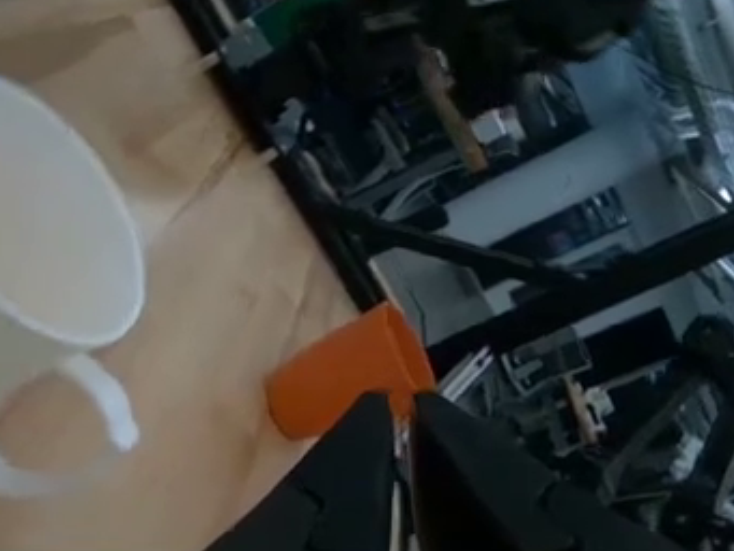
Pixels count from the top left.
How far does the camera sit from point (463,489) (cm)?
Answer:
7.5 centimetres.
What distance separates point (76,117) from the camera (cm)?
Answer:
42.0 centimetres.
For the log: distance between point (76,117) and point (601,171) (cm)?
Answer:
447.5 centimetres.
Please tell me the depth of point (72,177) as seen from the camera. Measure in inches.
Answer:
9.3 inches.
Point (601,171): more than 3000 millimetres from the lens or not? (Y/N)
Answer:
Y.
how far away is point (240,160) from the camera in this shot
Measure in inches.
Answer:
25.9 inches.
